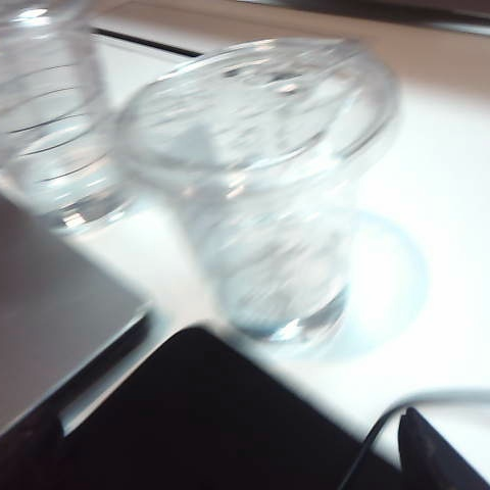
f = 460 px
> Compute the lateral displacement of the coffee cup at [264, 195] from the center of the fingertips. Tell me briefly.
4 millimeters to the right, approximately.
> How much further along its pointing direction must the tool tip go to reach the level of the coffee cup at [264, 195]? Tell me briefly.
Around 71 millimeters forward.
